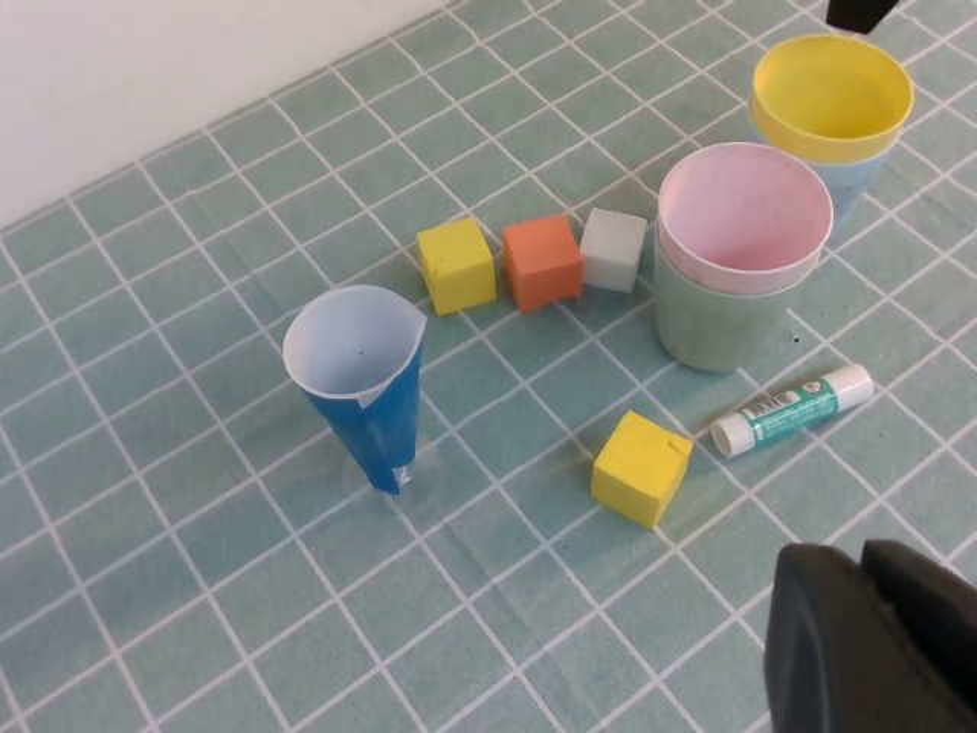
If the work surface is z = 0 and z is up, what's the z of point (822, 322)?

~0 cm

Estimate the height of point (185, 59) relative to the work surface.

~5 cm

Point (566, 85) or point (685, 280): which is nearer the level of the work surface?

point (566, 85)

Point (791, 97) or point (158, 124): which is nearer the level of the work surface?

point (158, 124)

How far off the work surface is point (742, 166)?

~10 cm

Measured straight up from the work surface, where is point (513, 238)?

~4 cm

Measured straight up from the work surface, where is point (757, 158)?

~10 cm

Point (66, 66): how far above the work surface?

~8 cm

